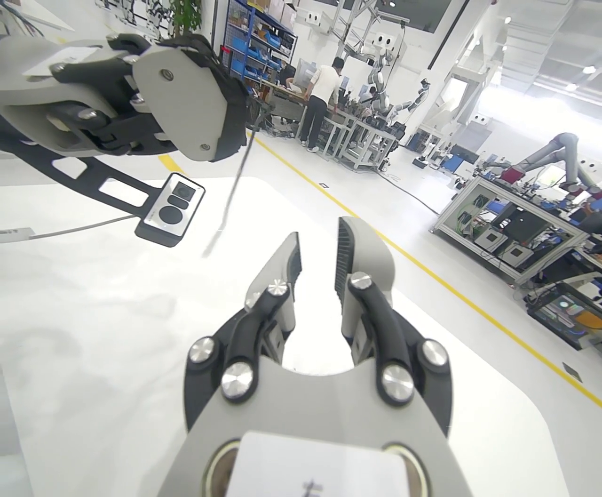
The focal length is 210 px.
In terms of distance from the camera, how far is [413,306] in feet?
1.852

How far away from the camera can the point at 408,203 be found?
3.840 metres

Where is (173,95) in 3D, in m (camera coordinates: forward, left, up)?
(0.108, 0.075, 0.071)

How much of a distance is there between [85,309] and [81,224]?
0.184 meters

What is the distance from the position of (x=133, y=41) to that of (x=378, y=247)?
0.595 feet

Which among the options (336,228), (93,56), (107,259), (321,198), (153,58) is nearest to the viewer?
(153,58)

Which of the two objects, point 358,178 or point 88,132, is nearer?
point 88,132

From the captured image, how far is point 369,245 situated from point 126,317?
372 millimetres

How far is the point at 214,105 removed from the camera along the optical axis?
118 millimetres

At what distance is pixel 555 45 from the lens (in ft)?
12.837

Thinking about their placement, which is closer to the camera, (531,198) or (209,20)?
(531,198)

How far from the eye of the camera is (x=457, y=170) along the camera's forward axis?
586.0cm

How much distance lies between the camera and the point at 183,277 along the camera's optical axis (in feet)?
1.230

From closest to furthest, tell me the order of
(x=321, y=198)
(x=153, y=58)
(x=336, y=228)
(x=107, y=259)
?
(x=153, y=58) < (x=107, y=259) < (x=336, y=228) < (x=321, y=198)

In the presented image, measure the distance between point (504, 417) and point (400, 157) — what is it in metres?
6.508

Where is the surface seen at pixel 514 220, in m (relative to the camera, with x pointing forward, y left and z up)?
(2.722, -2.540, 0.162)

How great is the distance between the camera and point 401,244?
2.447 metres

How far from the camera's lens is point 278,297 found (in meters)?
0.082

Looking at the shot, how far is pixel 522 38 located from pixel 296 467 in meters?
6.990

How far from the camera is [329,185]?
9.812ft

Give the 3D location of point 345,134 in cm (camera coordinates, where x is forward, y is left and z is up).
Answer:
(406.4, -52.1, 190.9)

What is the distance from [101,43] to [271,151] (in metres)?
3.249
